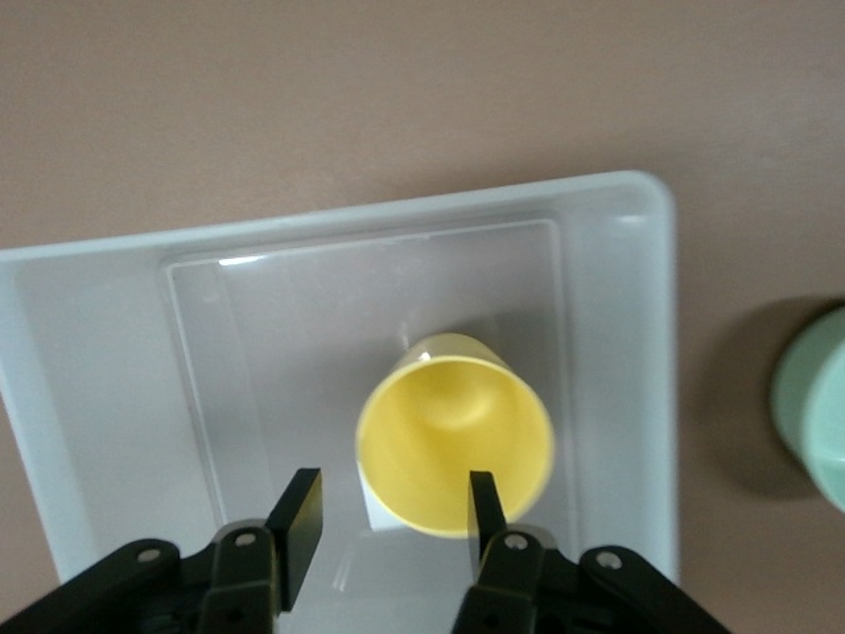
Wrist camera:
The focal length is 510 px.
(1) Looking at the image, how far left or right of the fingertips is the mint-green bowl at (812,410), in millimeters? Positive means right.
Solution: 192
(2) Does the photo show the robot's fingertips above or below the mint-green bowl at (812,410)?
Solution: below
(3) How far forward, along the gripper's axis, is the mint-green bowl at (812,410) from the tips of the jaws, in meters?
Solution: 0.076
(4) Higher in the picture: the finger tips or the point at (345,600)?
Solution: the finger tips
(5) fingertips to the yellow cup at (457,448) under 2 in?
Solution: no
